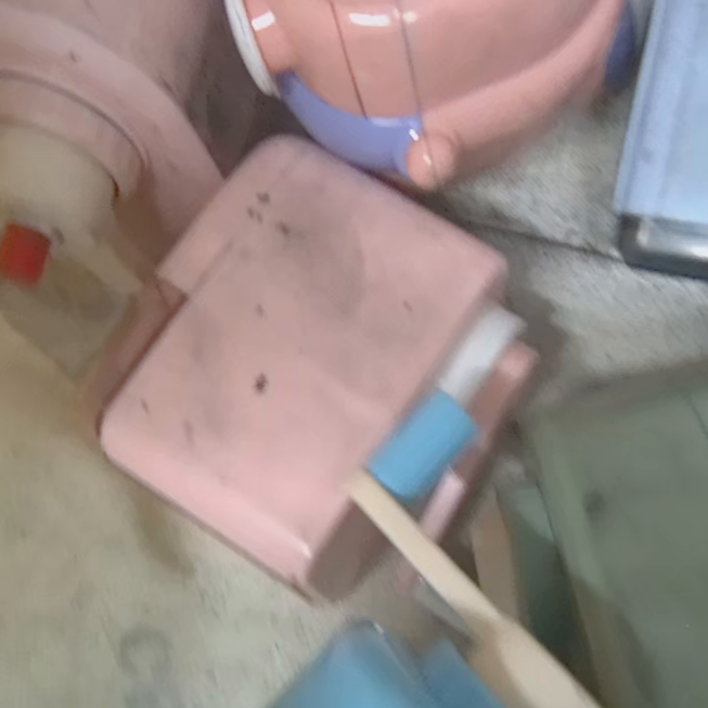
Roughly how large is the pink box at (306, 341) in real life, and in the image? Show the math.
Physical size: about 7.5 cm
Edges: (203, 522), (392, 192)
Size in the image = sqrt((392 - 203)^2 + (522 - 192)^2) = 380 px
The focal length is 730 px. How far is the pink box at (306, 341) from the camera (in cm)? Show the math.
Distance from the camera = focal length * physical size / size in the image = 730 * 7.5 / 380 = 14.4 cm
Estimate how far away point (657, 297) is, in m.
0.183
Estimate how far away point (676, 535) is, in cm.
12.4
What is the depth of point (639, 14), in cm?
16.4
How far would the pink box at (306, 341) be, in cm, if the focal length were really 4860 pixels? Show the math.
Distance from the camera = focal length * physical size / size in the image = 4860 * 7.5 / 380 = 95.9 cm
